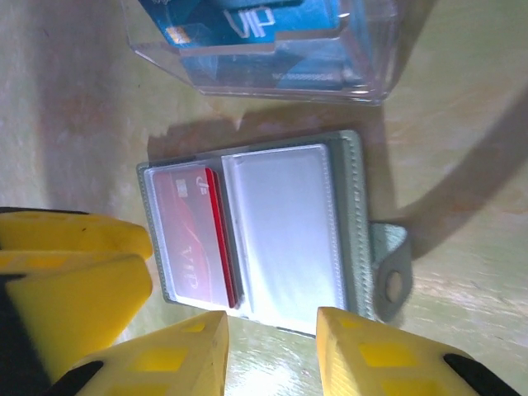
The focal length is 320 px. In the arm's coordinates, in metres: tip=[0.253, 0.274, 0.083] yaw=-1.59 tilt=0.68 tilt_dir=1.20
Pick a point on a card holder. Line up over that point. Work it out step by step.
Card holder: at (265, 238)
Spot straight below the gripper: (356, 255)
Error right in the picture ≈ -0.049 m
Error up in the picture ≈ -0.001 m
Picture right, in the arm's axes = (cos(yaw), sin(yaw)) = (cos(-1.59), sin(-1.59)) = (-0.019, -1.000)
Picture up, in the arm's axes = (-sin(yaw), cos(yaw)) = (1.000, -0.019)
Move = error right · picture right + error up · picture up = -0.049 · (-0.019, -1.000) + (-0.001) · (1.000, -0.019) = (0.000, 0.049) m
Goal = tip + move = (0.253, 0.274) + (0.000, 0.049) = (0.253, 0.323) m
Distance to move = √(0.000² + 0.049²) = 0.049 m
Lined up already (within 0.02 m)? 0.049 ≥ 0.02, so no
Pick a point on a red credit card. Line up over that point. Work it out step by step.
Red credit card: at (187, 194)
Spot straight below the gripper: (356, 255)
Error right in the picture ≈ -0.104 m
Error up in the picture ≈ 0.018 m
Picture right, in the arm's axes = (cos(yaw), sin(yaw)) = (cos(-1.59), sin(-1.59)) = (-0.019, -1.000)
Picture up, in the arm's axes = (-sin(yaw), cos(yaw)) = (1.000, -0.019)
Move = error right · picture right + error up · picture up = -0.104 · (-0.019, -1.000) + 0.018 · (1.000, -0.019) = (0.020, 0.104) m
Goal = tip + move = (0.253, 0.274) + (0.020, 0.104) = (0.273, 0.378) m
Distance to move = √(0.020² + 0.104²) = 0.106 m
Lined up already (within 0.02 m)? 0.106 ≥ 0.02, so no
